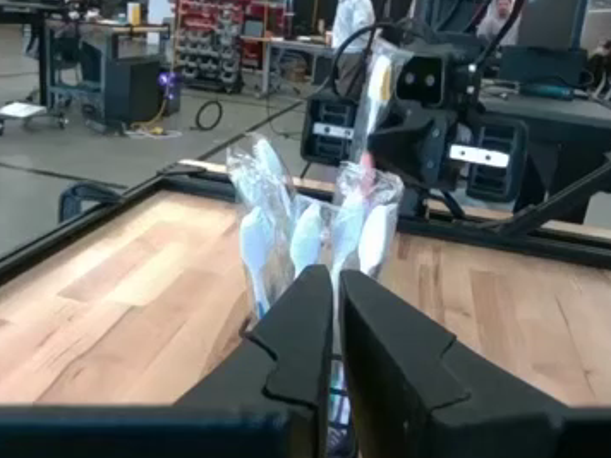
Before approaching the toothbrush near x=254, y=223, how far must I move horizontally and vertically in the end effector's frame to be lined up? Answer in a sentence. Move the gripper 2.5 cm to the left and 5.0 cm down.
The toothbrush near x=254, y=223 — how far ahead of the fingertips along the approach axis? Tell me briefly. 15.1 cm more.
